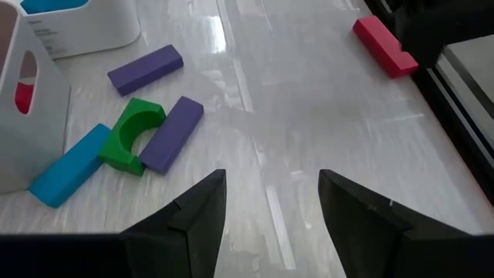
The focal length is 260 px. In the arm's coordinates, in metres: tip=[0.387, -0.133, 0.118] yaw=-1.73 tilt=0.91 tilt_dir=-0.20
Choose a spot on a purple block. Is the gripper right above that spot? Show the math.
Purple block: pixel (151, 66)
Where the gripper would land: (251, 236)
Gap right in the image ≈ -0.107 m
Gap up in the image ≈ 0.164 m
Image right, in the arm's axes = (cos(yaw), sin(yaw)) = (cos(-1.73), sin(-1.73)) = (-0.159, -0.987)
Image up, in the arm's axes = (-sin(yaw), cos(yaw)) = (0.987, -0.159)
Move = gap right × image right + gap up × image up = -0.107 × (-0.159, -0.987) + 0.164 × (0.987, -0.159) = (0.179, 0.080) m
New position = tip + move = (0.387, -0.133) + (0.179, 0.080) = (0.566, -0.053) m
Length of the move = √(0.179² + 0.080²) = 0.196 m
Lined up (within 0.02 m)? 0.196 ≥ 0.02, so no
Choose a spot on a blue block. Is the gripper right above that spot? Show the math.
Blue block: pixel (57, 184)
Where the gripper would land: (251, 236)
Gap right in the image ≈ -0.159 m
Gap up in the image ≈ 0.034 m
Image right, in the arm's axes = (cos(yaw), sin(yaw)) = (cos(-1.73), sin(-1.73)) = (-0.159, -0.987)
Image up, in the arm's axes = (-sin(yaw), cos(yaw)) = (0.987, -0.159)
Move = gap right × image right + gap up × image up = -0.159 × (-0.159, -0.987) + 0.034 × (0.987, -0.159) = (0.059, 0.152) m
New position = tip + move = (0.387, -0.133) + (0.059, 0.152) = (0.446, 0.019) m
Length of the move = √(0.059² + 0.152²) = 0.163 m
Lined up (within 0.02 m)? 0.163 ≥ 0.02, so no
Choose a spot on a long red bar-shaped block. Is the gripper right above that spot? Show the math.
Long red bar-shaped block: pixel (395, 60)
Where the gripper would land: (251, 236)
Gap right in the image ≈ 0.164 m
Gap up in the image ≈ 0.188 m
Image right, in the arm's axes = (cos(yaw), sin(yaw)) = (cos(-1.73), sin(-1.73)) = (-0.159, -0.987)
Image up, in the arm's axes = (-sin(yaw), cos(yaw)) = (0.987, -0.159)
Move = gap right × image right + gap up × image up = 0.164 × (-0.159, -0.987) + 0.188 × (0.987, -0.159) = (0.159, -0.192) m
New position = tip + move = (0.387, -0.133) + (0.159, -0.192) = (0.546, -0.325) m
Length of the move = √(0.159² + (-0.192)²) = 0.249 m
Lined up (within 0.02 m)? 0.249 ≥ 0.02, so no
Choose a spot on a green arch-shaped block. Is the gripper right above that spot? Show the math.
Green arch-shaped block: pixel (143, 116)
Where the gripper would land: (251, 236)
Gap right in the image ≈ -0.099 m
Gap up in the image ≈ 0.095 m
Image right, in the arm's axes = (cos(yaw), sin(yaw)) = (cos(-1.73), sin(-1.73)) = (-0.159, -0.987)
Image up, in the arm's axes = (-sin(yaw), cos(yaw)) = (0.987, -0.159)
Move = gap right × image right + gap up × image up = -0.099 × (-0.159, -0.987) + 0.095 × (0.987, -0.159) = (0.110, 0.083) m
New position = tip + move = (0.387, -0.133) + (0.110, 0.083) = (0.497, -0.050) m
Length of the move = √(0.110² + 0.083²) = 0.138 m
Lined up (within 0.02 m)? 0.138 ≥ 0.02, so no
